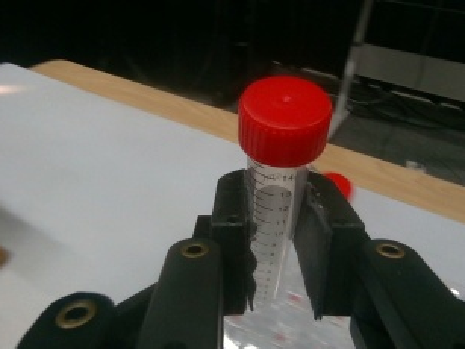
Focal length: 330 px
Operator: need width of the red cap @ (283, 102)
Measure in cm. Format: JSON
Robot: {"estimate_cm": 1.6}
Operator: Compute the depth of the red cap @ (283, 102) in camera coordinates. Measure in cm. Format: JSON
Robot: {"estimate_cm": 6.1}
